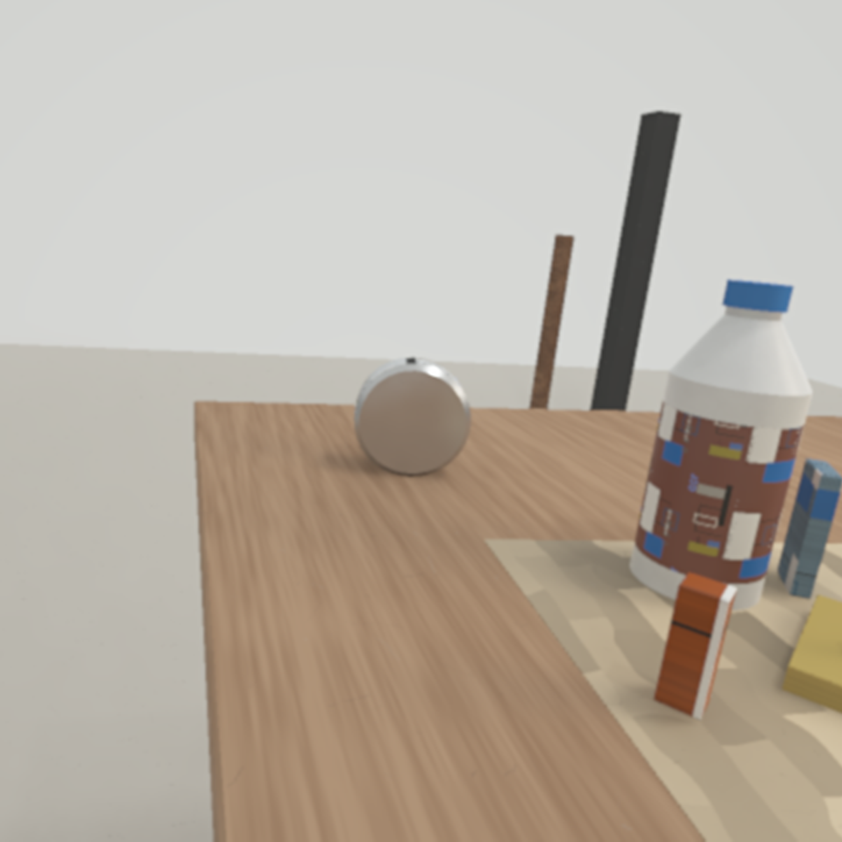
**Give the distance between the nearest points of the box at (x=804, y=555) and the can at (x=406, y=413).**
0.205 m

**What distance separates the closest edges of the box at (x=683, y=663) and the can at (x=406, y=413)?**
0.241 m

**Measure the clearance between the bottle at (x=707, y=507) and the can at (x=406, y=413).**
0.141 m

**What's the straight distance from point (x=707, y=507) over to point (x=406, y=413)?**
0.215 m

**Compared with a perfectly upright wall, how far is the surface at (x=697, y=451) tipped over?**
0°

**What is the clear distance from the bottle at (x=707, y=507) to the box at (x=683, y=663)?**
0.086 m

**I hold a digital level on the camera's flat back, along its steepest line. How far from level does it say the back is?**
75°

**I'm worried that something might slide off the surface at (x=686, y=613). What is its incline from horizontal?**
90°

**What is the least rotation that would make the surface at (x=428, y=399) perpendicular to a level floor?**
0°

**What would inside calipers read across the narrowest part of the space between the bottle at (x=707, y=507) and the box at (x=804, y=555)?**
0.016 m

